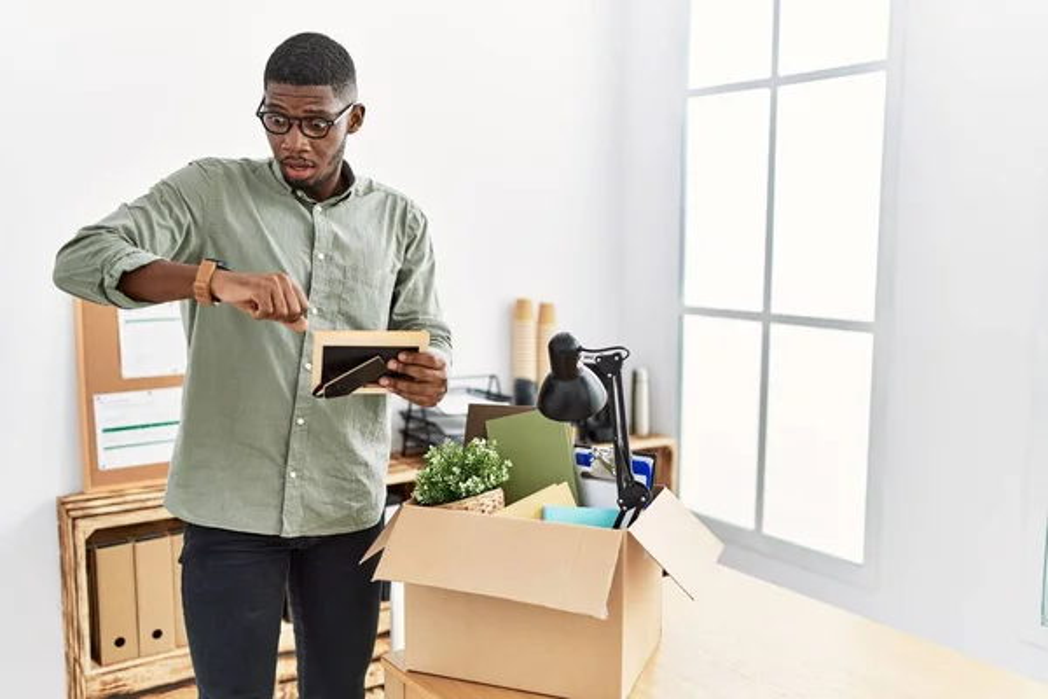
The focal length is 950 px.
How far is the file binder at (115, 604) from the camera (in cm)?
246.9
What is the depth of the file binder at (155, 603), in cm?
251.4
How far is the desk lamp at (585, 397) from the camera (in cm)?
130.8
